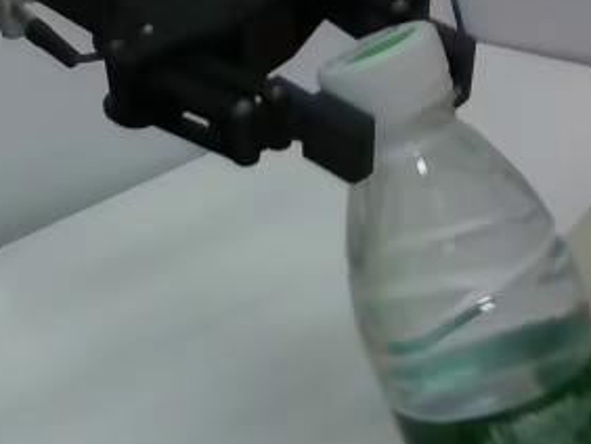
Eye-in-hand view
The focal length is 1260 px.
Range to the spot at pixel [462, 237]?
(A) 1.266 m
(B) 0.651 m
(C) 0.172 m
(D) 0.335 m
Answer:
D
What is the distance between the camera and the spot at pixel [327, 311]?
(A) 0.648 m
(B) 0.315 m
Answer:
A
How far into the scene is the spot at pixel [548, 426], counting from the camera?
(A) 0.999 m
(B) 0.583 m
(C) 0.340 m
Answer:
C
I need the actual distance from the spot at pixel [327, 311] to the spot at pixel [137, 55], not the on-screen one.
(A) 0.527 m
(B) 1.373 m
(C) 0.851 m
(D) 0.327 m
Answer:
D
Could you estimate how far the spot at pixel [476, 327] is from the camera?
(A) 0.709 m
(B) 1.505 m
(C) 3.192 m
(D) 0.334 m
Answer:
D
